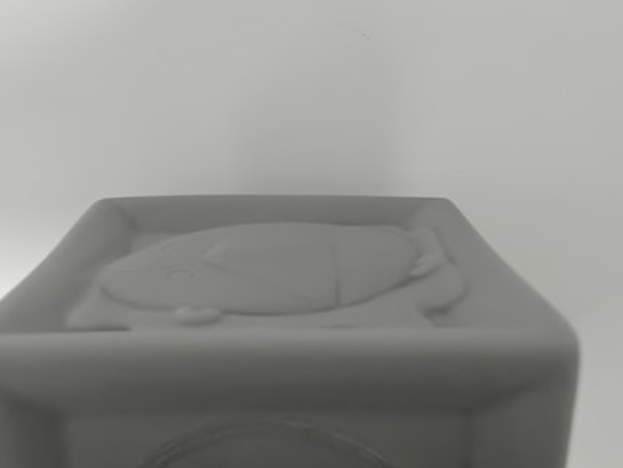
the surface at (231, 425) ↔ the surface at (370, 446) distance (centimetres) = 1.4
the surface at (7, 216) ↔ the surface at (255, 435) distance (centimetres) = 7.6
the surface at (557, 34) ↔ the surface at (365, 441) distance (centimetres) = 8.0
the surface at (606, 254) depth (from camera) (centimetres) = 13.0
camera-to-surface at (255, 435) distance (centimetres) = 6.9
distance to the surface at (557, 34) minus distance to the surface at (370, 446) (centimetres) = 5.0
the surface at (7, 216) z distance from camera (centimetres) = 12.5
